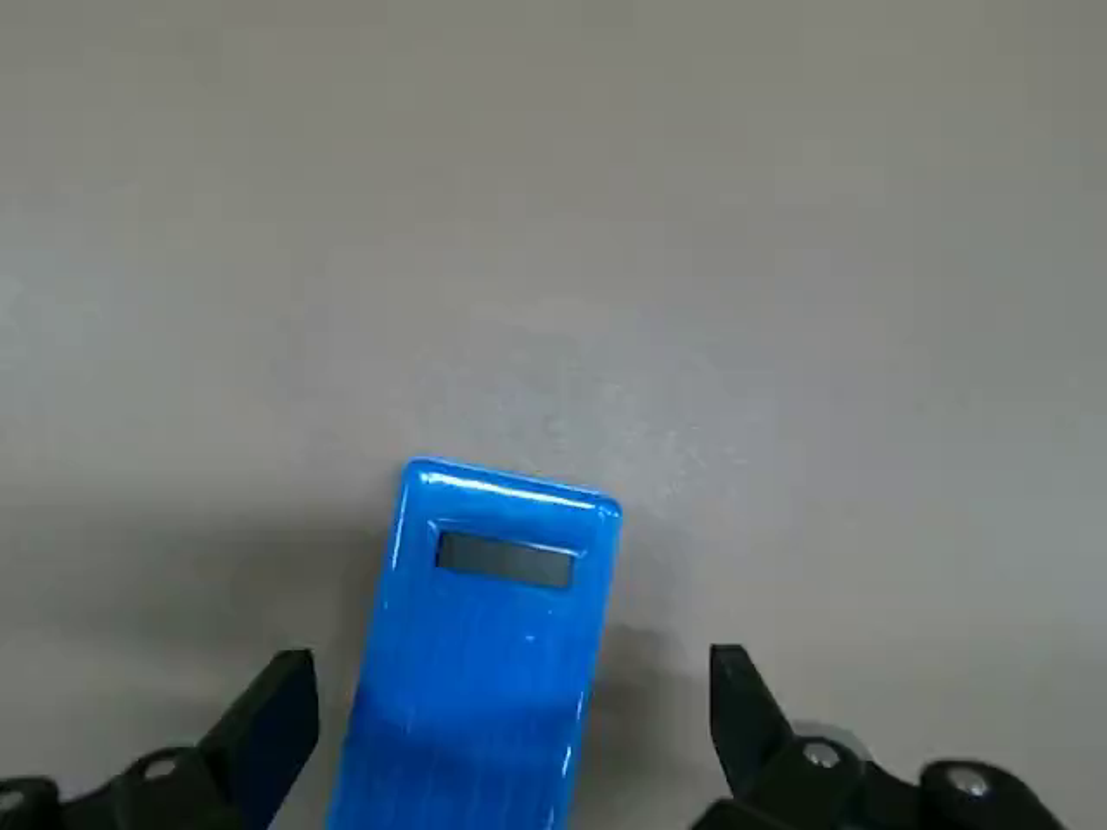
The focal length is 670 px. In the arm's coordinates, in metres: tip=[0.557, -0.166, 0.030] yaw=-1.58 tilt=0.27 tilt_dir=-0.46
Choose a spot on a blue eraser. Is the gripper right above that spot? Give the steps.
Blue eraser: pixel (493, 640)
Going straight down, the gripper lands at: (519, 652)
Offset right in the picture ≈ -0.006 m
Offset up in the picture ≈ 0.004 m
Picture right, in the arm's axes = (cos(yaw), sin(yaw)) = (cos(-1.58), sin(-1.58)) = (-0.009, -1.000)
Picture up, in the arm's axes = (-sin(yaw), cos(yaw)) = (1.000, -0.009)
Move = offset right × picture right + offset up × picture up = -0.006 × (-0.009, -1.000) + 0.004 × (1.000, -0.009) = (0.004, 0.006) m
New position = tip + move = (0.557, -0.166) + (0.004, 0.006) = (0.561, -0.160) m
Length of the move = √(0.004² + 0.006²) = 0.007 m
Lined up (within 0.02 m)? 0.007 < 0.02, so yes
